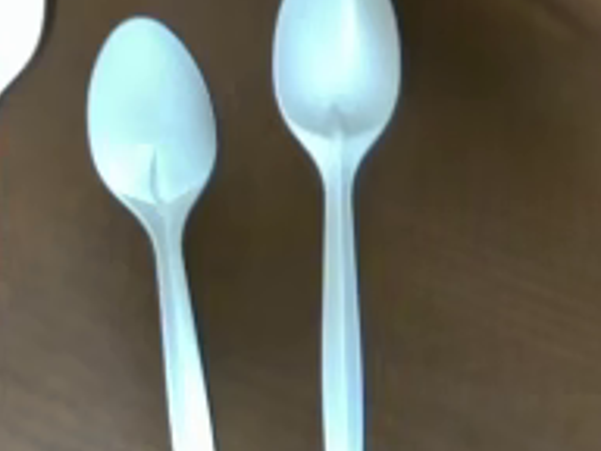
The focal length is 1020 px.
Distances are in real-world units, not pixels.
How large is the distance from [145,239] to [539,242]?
0.117 m

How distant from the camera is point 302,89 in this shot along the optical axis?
0.306m

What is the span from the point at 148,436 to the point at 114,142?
86mm

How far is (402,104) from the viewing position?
0.316 m

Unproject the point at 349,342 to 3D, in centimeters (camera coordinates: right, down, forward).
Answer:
(1.4, 3.5, 29.7)

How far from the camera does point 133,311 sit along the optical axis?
11.52 inches

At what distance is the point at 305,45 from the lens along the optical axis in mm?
309

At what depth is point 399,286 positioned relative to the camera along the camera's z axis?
30.4cm

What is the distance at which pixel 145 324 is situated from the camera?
0.959ft

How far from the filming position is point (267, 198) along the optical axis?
305mm

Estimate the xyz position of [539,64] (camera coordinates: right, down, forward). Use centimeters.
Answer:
(7.2, -4.8, 32.4)

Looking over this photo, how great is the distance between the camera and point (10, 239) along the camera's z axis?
0.293 metres

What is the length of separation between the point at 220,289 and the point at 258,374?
1.06 inches

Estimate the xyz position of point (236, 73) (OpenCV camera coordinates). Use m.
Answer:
(-0.020, -0.044, 0.312)

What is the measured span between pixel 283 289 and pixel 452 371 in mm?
55

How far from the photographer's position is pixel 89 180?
11.80 inches
